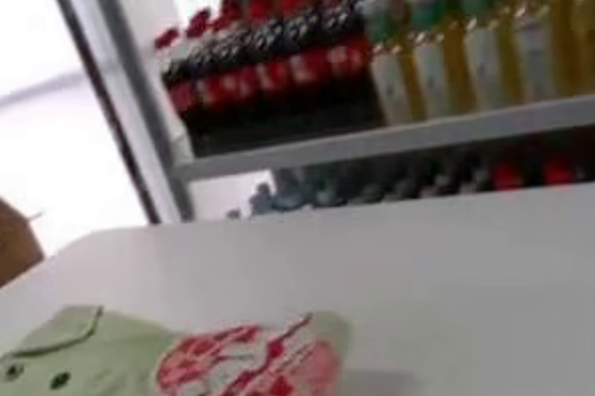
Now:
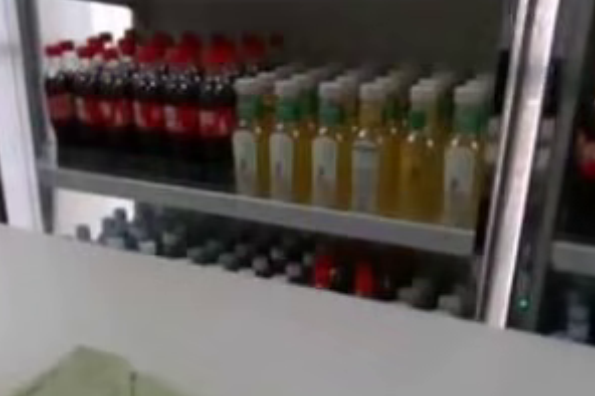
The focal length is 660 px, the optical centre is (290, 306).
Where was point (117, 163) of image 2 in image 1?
[254, 136]
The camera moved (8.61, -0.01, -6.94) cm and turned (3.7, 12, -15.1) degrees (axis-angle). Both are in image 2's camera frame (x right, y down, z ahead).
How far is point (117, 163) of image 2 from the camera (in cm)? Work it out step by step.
Match in image 1: (254, 136)
Lens distortion: small
With the camera's turn undone = (254, 136) rotated by (-3.7, -12, 15.1) degrees = (156, 155)
Parallax in x = 156 - 117 = 39 px
Pixels from centre = 156 - 290 = -134 px
Depth = (focal length * move right - pixels from centre * move ahead) / parallax = (660 * 8.61 - (-134) * (-6.94)) / 39 = (5682.6 - 929.96) / 39 = 4752.64 / 39 = 121.9 cm
